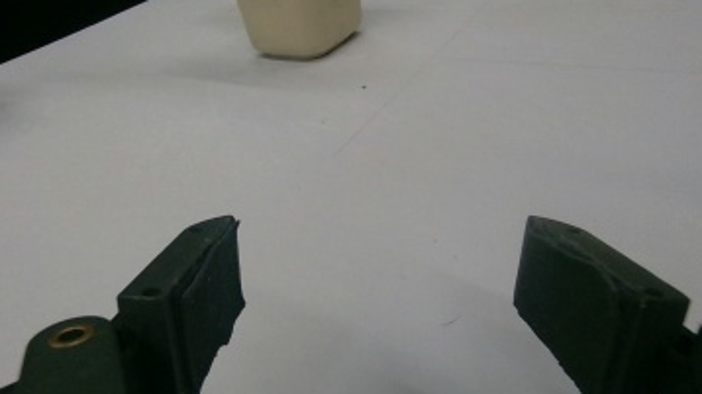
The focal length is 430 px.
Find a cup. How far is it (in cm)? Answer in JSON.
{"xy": [299, 24], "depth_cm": 31.6}
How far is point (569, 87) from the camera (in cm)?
24.5
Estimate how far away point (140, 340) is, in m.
0.066
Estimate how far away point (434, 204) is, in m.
0.190
